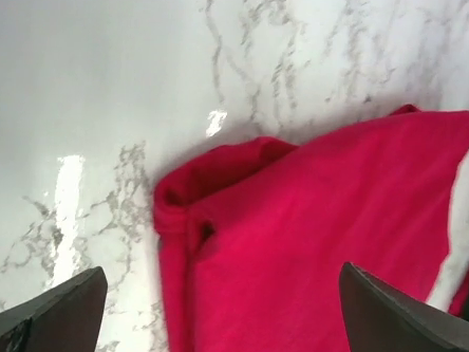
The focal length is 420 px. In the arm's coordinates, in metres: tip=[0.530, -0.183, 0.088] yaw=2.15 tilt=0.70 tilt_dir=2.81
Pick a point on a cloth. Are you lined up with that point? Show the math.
Cloth: pixel (262, 218)
Going straight down, the gripper lands at: (138, 203)
Gap right in the image ≈ 0.053 m
Gap up in the image ≈ -0.009 m
Image right, in the arm's axes = (cos(yaw), sin(yaw)) = (cos(2.15), sin(2.15)) = (-0.547, 0.837)
Image up, in the arm's axes = (-sin(yaw), cos(yaw)) = (-0.837, -0.547)
Move = gap right × image right + gap up × image up = 0.053 × (-0.547, 0.837) + (-0.009) × (-0.837, -0.547) = (-0.021, 0.049) m
New position = tip + move = (0.530, -0.183) + (-0.021, 0.049) = (0.509, -0.134) m
Distance to move = √((-0.021)² + 0.049²) = 0.053 m
Lined up (within 0.02 m)? 0.053 ≥ 0.02, so no
